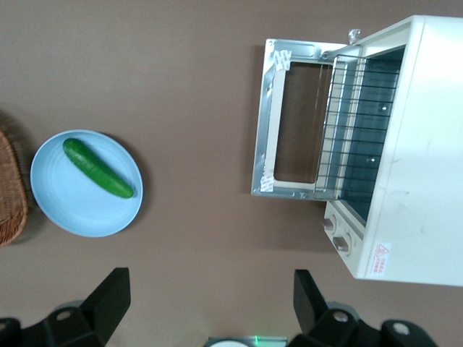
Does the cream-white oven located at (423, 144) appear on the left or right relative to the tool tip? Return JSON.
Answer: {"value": "right"}
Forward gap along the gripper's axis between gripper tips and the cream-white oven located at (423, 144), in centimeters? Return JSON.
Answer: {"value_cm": 20.9}
